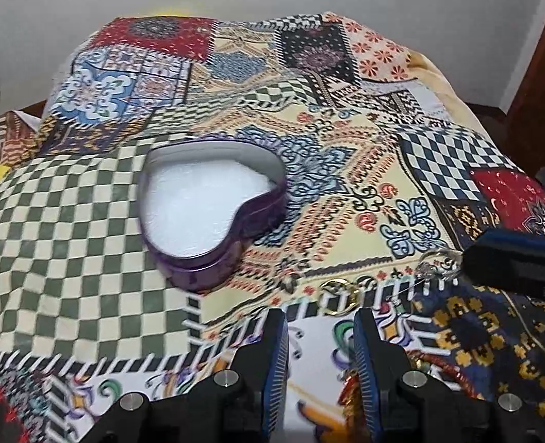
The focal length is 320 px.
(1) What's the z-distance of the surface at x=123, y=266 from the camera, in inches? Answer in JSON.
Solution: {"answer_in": 7.4}
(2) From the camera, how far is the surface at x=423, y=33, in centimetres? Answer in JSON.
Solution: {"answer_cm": 129.4}
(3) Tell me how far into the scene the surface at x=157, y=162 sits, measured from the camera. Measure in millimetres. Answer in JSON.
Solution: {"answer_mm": 215}
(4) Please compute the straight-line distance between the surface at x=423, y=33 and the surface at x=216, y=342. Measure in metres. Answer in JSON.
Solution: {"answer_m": 1.732}
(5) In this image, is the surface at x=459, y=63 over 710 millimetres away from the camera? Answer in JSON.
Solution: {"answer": true}
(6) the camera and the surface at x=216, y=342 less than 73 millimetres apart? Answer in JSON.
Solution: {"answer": false}
